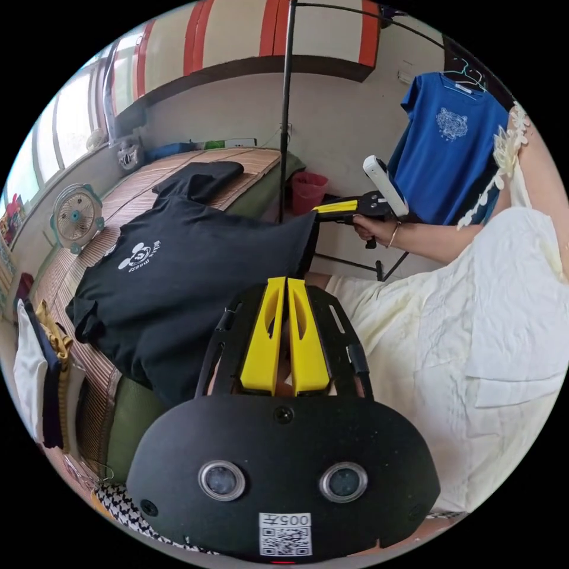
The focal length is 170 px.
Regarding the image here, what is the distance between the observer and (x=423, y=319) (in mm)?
177

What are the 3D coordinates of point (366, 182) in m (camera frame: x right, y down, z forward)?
(0.834, -1.086, 1.417)

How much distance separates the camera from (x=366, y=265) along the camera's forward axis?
4.454ft

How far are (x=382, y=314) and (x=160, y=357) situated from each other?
0.398 meters

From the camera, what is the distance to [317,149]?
1.250m

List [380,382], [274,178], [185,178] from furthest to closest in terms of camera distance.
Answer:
1. [274,178]
2. [185,178]
3. [380,382]

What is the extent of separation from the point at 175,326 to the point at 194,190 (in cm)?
61.5

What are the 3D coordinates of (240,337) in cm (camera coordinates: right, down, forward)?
(-2.3, 2.4, 7.8)

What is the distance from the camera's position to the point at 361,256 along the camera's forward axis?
141.2cm

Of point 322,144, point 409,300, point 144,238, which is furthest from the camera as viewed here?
point 322,144

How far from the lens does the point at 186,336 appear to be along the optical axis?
26.6 cm

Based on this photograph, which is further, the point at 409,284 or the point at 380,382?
the point at 409,284

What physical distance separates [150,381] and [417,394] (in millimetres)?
470

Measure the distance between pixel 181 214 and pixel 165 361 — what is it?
1.776 ft

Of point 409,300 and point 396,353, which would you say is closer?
point 396,353

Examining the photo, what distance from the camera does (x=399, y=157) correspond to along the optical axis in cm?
62.7

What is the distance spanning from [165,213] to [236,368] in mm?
780

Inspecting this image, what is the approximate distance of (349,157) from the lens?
1.252 meters

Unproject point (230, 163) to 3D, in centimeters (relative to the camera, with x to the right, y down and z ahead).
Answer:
(-31.6, -69.6, 75.9)

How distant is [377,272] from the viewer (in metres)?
1.297

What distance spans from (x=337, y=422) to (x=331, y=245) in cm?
152.1

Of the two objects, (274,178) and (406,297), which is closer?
(406,297)

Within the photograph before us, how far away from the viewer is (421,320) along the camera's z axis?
179mm
